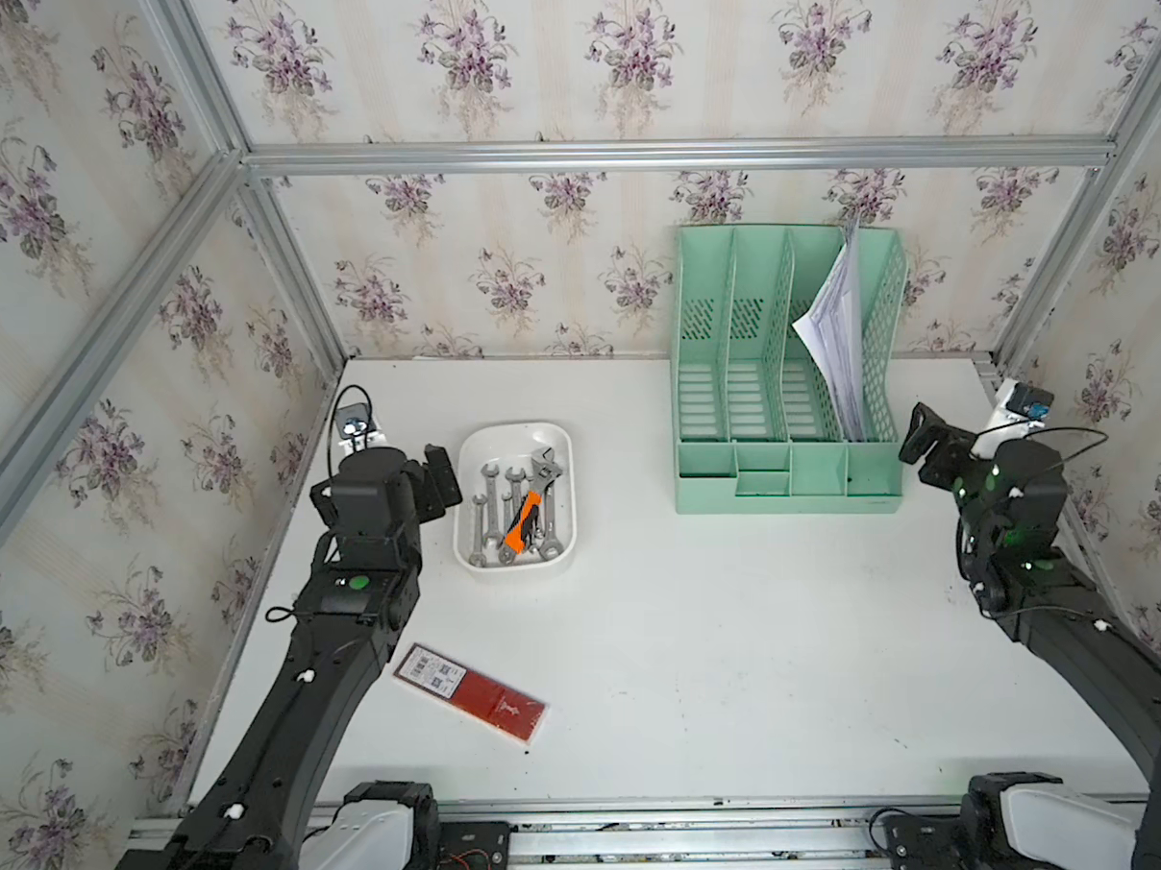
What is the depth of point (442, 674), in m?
0.861
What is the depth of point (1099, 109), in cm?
94.9
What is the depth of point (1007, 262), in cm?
113.7
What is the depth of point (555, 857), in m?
0.761
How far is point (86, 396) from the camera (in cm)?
67.0
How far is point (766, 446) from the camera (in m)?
1.001
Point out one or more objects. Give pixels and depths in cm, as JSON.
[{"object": "aluminium frame horizontal bar", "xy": [371, 149], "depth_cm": 97.4}, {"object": "white paper sheets", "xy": [829, 322], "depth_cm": 90.9}, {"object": "red rectangular packaged box", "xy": [515, 712], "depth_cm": 83.2}]
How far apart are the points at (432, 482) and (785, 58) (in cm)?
68.9
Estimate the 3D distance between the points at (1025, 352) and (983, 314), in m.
0.102
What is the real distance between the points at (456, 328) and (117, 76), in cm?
56.7
